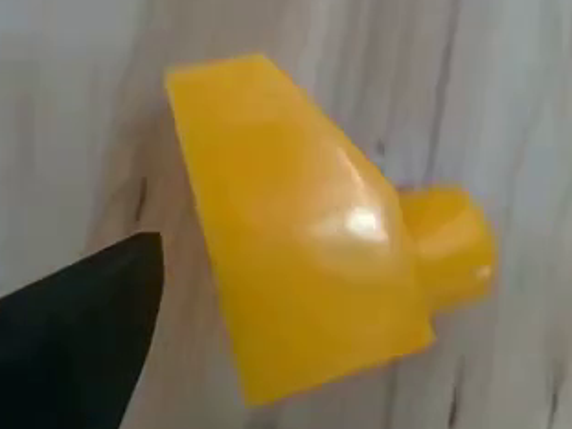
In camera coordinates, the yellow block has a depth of 10.5 centimeters.
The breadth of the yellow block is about 3.7 centimeters.
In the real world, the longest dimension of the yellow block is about 6.2 centimeters.
